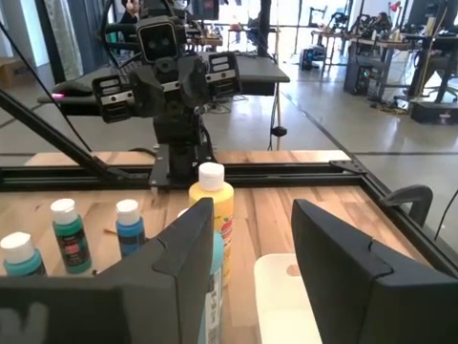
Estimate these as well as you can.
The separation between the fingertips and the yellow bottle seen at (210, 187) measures 215 millimeters.
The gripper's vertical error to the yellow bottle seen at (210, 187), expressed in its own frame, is 71 millimeters down.
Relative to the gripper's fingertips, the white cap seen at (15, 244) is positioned 226 millimeters left, 120 millimeters down and 169 millimeters forward.
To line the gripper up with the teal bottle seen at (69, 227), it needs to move 205 millimeters left.
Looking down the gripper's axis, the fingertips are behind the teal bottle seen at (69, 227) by 232 millimeters.
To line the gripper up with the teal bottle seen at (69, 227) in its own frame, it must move 138 millimeters down.
